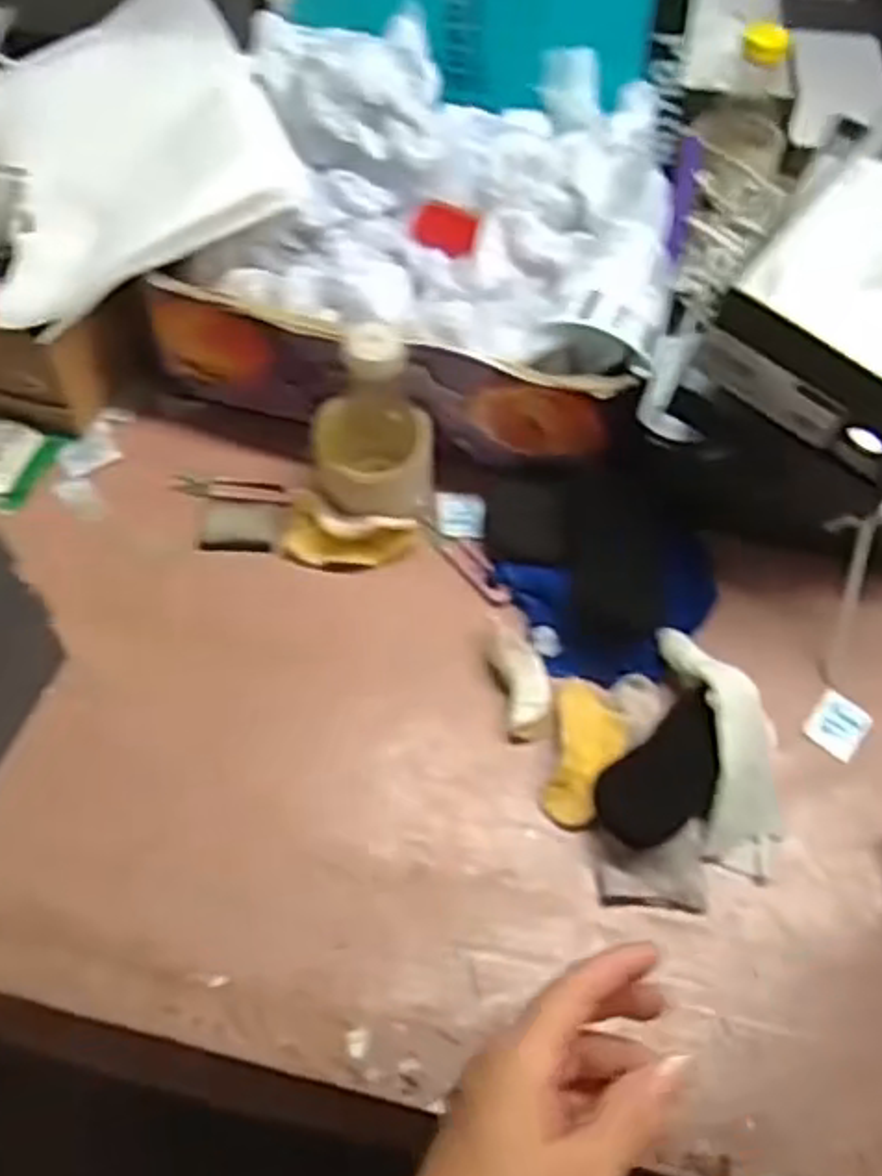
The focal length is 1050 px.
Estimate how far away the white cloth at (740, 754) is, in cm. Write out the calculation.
Edges: (698, 645), (750, 876)
True span ≈ 16.4 cm
Span in the image = √((750 - 698)² + (876 - 645)²) = 237 px
Depth = focal length × true span / span in the image = 1050 × 16.4 / 237 = 72.7 cm
